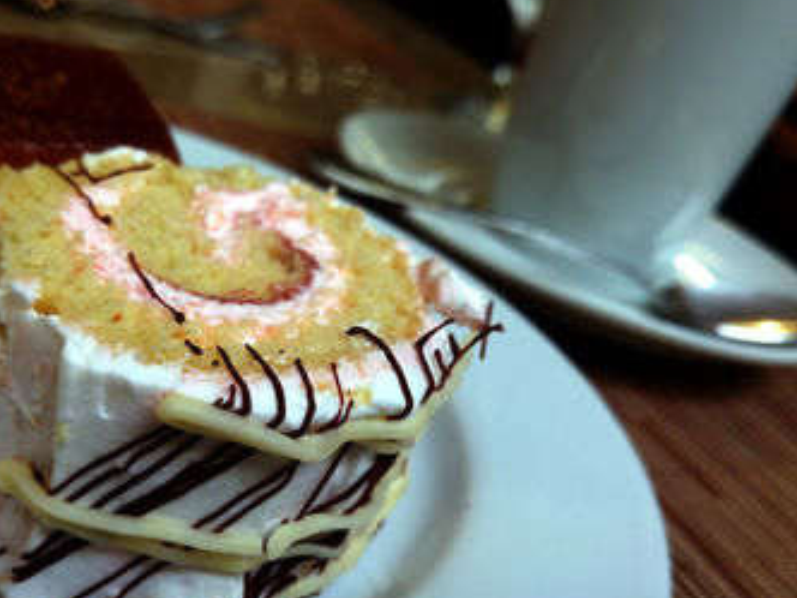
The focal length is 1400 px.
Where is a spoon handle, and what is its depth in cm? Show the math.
Location: (466, 217)
Edge pixels: (308, 164), (651, 284)
Apparent size = sqrt((651 - 308)**2 + (284 - 164)**2) = 363 px
Real size ~ 8.3 cm
Depth = focal length * real size / apparent size = 1400 * 8.3 / 363 = 32.0 cm
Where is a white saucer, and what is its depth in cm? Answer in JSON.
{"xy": [630, 306], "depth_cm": 31.3}
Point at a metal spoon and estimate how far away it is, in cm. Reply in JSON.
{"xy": [663, 301], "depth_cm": 32.5}
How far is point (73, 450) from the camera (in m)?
0.211
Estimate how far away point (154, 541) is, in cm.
21.5
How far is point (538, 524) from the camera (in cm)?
24.2
